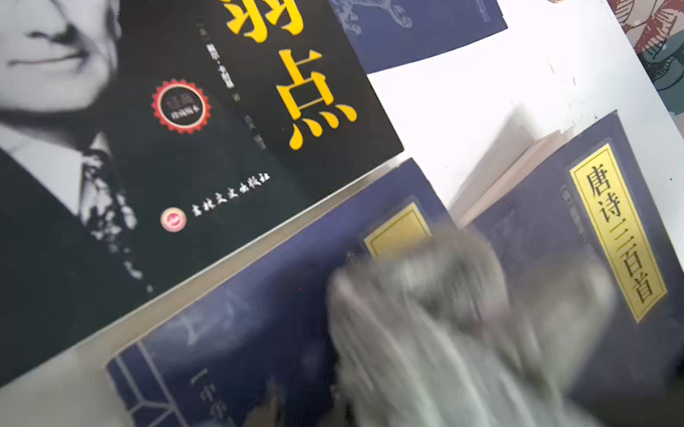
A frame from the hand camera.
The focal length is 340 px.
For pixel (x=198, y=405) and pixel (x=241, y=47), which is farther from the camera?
Pixel (x=241, y=47).
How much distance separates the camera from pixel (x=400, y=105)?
17.8cm.
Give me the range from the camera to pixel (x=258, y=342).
9.3cm.
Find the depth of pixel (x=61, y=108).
8.0cm.
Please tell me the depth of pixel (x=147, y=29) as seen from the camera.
9.7cm.
